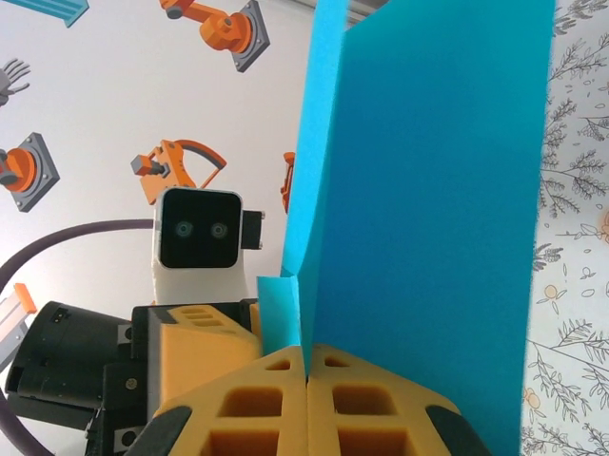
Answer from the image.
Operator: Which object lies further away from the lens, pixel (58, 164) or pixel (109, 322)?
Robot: pixel (58, 164)
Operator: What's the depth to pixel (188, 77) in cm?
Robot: 62.7 cm
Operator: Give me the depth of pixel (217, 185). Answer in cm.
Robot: 65.6 cm
